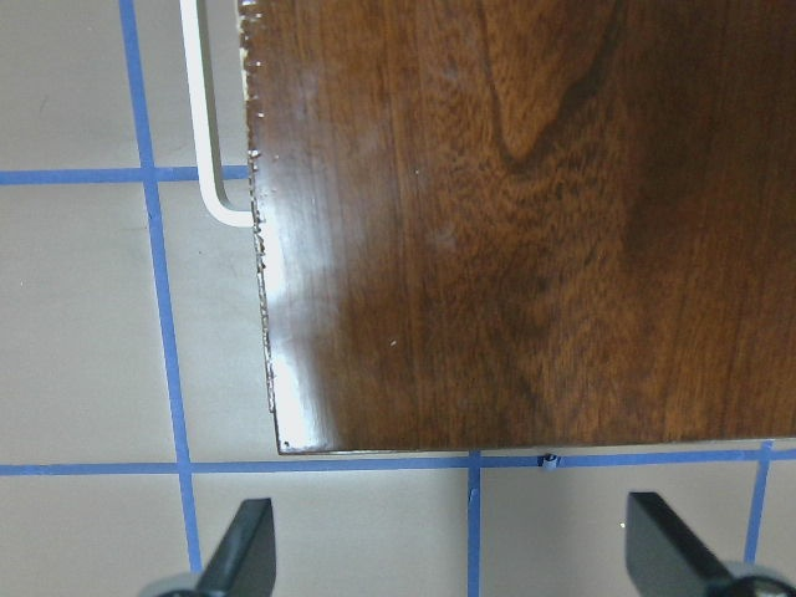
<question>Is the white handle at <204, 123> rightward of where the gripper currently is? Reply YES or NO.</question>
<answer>NO</answer>
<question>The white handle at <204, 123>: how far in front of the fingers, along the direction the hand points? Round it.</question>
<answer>6 inches</answer>
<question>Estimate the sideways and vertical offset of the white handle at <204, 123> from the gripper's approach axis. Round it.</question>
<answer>left 4 inches and up 5 inches</answer>
